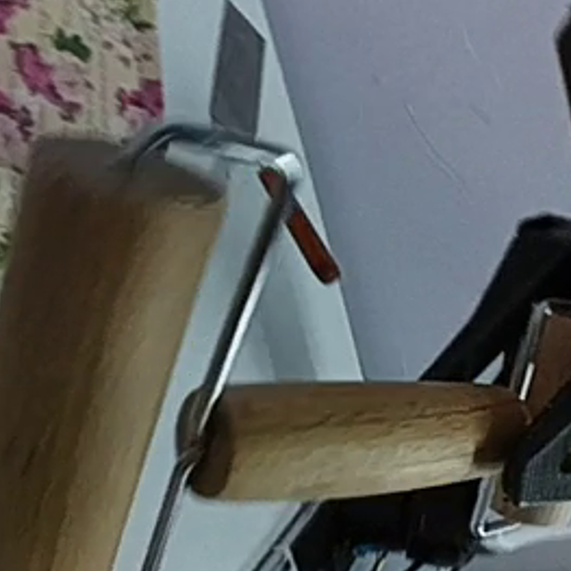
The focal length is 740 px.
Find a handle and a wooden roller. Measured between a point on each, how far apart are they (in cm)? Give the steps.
Handle: pixel (285, 439), depth ≈ 13.5 cm
Wooden roller: pixel (111, 237), depth ≈ 9.7 cm
Difference across the image ≈ 4.4 cm
Depth difference = 13.5 - 9.7 = 3.8 cm
Total distance = √(difference across the image² + depth difference²) = √(4.4² + 3.8²) = 5.8 cm
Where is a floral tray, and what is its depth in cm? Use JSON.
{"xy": [33, 16], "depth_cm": 43.5}
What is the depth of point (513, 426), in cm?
17.0
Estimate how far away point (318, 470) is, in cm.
14.0
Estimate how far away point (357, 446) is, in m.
0.144
